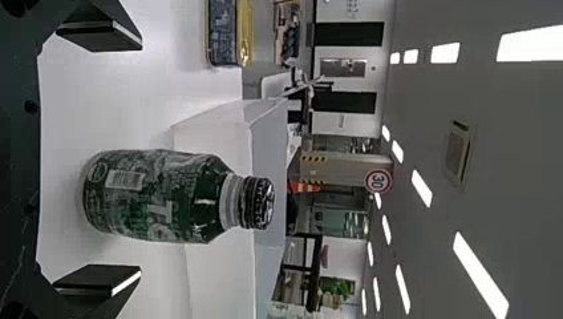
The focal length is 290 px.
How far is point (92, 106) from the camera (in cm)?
21.9
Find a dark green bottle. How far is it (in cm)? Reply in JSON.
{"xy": [161, 196], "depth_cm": 19.3}
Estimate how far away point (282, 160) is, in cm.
60.9
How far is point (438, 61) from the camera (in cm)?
523.6
